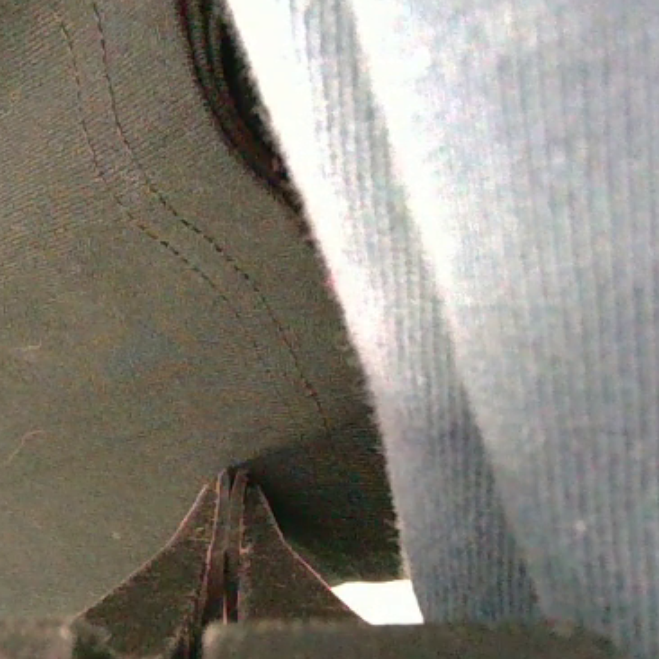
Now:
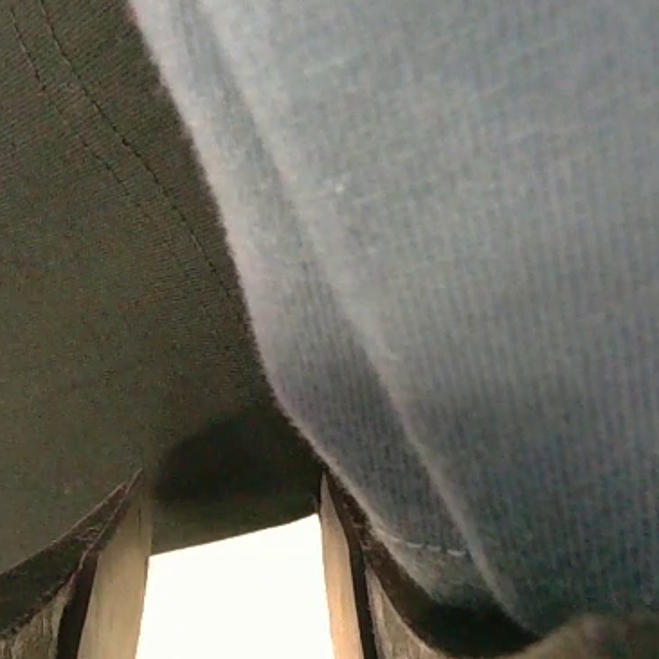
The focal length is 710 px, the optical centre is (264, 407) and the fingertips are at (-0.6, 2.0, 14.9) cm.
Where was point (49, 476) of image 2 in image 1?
[96, 522]
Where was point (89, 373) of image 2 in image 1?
[138, 427]
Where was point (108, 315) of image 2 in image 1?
[161, 373]
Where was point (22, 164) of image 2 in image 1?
[74, 245]
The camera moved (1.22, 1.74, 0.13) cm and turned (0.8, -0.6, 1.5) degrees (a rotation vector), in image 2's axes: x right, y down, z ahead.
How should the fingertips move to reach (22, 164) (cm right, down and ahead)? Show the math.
Same point in image 1: (74, 245)
Lens distortion: small
Corrected for the turn = (74, 245) rotated by (-0.8, 0.6, -1.5) degrees = (78, 261)
Parallax in y = 261 - 164 = 97 px
Pixels from centre = 261 - 407 = -146 px
Depth = (focal length · move down - pixels from centre · move ahead) / parallax = (710 · 1.74 - (-146) · 0.13) / 97 = (1235.4 - (-18.98)) / 97 = 1254.38 / 97 = 12.9 cm
Right of the camera = (x - centre x) · depth / focal length = (22 - 264) · 12.9 / 710 = -4.4 cm
Down from the camera = (y - centre y) · depth / focal length = (164 - 407) · 12.9 / 710 = -4.4 cm
Offset = (right, down, depth) - fingertips = (-4.4, -4.4, 12.9) - (-0.6, 2.0, 14.9) = (-3.8, -6.4, -2.0) cm
Between the fingers? no
